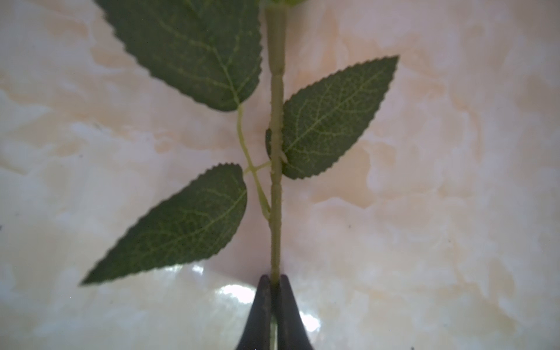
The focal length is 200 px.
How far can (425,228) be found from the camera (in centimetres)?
10.0

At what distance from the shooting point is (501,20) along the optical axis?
85mm

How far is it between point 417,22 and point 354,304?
128 millimetres

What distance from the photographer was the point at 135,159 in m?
0.083

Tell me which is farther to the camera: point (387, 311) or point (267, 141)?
point (387, 311)

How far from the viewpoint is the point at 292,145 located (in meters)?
0.077

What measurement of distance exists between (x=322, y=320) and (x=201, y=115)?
0.375ft

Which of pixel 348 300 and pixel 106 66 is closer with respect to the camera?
pixel 106 66

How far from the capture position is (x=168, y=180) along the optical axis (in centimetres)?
8.6

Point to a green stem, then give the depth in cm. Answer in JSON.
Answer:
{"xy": [276, 187], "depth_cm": 8.3}

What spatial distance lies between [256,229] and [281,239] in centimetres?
1.3

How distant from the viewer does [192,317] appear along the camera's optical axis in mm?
99

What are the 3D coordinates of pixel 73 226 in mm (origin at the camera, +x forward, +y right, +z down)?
(86, -88, 21)

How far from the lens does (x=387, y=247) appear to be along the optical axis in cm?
10.0

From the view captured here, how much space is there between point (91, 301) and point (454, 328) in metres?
0.195

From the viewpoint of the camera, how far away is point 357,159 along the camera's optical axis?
0.091 m

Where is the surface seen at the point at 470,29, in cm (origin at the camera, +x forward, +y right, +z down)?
(8.5, 8.6, -5.9)
